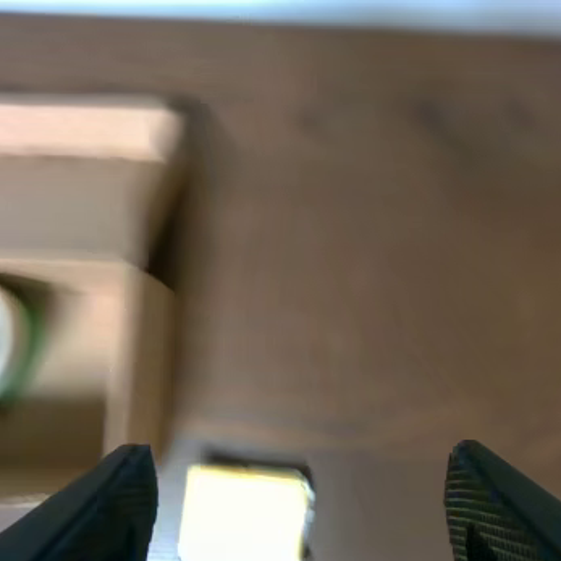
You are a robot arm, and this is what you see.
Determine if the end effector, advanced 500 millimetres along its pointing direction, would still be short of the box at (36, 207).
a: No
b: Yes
a
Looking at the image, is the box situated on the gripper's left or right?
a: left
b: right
a
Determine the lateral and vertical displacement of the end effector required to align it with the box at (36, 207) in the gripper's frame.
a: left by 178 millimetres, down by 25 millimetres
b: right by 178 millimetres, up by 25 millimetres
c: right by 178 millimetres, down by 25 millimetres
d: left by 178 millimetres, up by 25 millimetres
a
